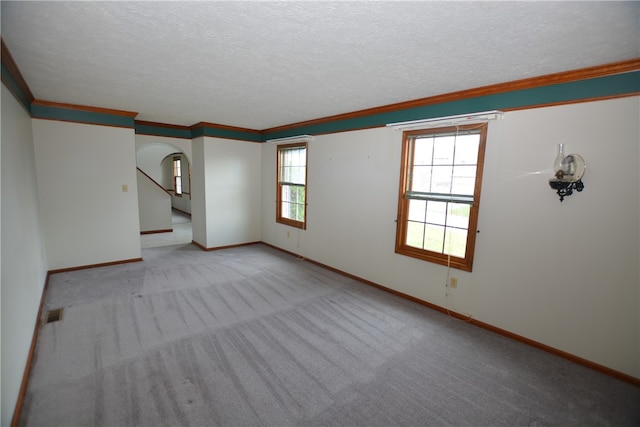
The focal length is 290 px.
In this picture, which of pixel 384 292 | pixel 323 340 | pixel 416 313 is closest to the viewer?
pixel 323 340

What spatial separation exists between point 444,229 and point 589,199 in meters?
1.24

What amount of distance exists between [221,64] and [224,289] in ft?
8.73

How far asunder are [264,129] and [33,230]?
12.2 feet

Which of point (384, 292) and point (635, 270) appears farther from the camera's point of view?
point (384, 292)

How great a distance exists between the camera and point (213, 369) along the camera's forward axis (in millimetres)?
2256

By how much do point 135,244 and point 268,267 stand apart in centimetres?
223

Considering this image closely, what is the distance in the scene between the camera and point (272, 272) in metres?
4.47

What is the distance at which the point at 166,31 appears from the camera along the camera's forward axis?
1.83 meters

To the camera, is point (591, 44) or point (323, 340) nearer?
point (591, 44)

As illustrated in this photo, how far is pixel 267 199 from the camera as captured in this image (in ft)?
19.6

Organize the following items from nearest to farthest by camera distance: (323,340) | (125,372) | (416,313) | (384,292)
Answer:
(125,372) < (323,340) < (416,313) < (384,292)

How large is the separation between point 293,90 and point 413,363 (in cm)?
280

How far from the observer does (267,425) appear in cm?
178

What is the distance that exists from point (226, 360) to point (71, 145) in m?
3.86

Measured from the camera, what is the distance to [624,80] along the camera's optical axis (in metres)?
2.13

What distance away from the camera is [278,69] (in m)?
2.43

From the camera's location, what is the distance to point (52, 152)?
156 inches

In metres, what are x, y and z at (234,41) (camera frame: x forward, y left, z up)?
(1.94, 0.57, 1.15)

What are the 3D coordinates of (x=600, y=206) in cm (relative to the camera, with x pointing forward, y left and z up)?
(227, -219, 5)

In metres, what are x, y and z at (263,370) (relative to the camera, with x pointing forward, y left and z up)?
(2.26, 0.44, -1.22)

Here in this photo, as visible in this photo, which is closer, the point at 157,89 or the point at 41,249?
the point at 157,89

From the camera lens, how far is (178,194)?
1080 centimetres
